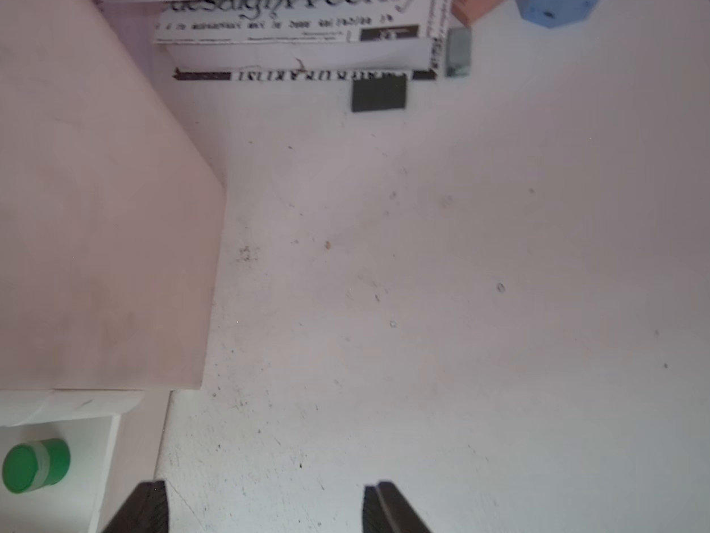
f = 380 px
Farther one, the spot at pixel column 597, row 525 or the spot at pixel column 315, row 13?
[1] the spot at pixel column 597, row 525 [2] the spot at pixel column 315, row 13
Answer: [2]
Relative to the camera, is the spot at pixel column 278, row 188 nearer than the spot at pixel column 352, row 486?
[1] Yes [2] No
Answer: [2]
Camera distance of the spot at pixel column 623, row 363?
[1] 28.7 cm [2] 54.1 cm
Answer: [1]
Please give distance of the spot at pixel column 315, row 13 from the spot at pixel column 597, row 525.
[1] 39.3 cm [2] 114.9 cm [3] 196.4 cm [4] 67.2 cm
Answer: [1]
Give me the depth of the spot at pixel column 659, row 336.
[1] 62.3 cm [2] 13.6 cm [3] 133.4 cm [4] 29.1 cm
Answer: [4]
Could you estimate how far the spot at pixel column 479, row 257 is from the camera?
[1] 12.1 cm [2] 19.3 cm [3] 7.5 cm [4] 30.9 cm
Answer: [4]
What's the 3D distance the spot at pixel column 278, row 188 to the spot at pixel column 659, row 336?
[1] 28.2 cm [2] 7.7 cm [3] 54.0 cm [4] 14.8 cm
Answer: [1]
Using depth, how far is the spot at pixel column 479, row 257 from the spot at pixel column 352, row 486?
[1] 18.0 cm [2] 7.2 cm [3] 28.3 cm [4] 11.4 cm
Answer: [1]
